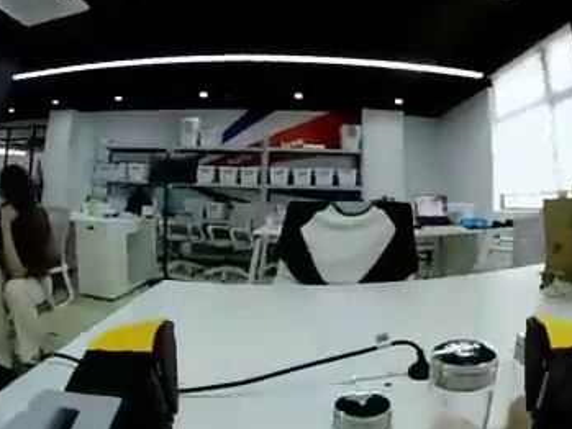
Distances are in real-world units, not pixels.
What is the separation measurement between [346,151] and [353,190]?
602 mm

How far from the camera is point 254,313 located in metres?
0.734

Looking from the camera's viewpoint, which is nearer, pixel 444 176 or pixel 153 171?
pixel 153 171

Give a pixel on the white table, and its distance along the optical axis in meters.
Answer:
(245, 323), 0.669 meters

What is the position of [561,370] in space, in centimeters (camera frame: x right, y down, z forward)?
(6.5, 4.3, 6.0)

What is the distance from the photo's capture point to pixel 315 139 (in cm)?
526.9

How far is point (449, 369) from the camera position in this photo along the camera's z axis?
0.214 m

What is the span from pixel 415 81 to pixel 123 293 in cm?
474.0

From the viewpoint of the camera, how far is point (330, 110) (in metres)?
5.309

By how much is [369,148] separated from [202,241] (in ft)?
9.207

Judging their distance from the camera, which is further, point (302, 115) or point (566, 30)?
point (302, 115)

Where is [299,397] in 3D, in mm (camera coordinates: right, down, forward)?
(6, 229, 389)

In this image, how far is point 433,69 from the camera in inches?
135.33

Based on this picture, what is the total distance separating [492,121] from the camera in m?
3.631

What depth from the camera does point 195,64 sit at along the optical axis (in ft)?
14.358

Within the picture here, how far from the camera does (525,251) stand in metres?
1.704

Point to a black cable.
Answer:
(294, 369)

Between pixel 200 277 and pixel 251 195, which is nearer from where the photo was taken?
pixel 200 277

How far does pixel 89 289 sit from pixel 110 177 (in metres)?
2.650
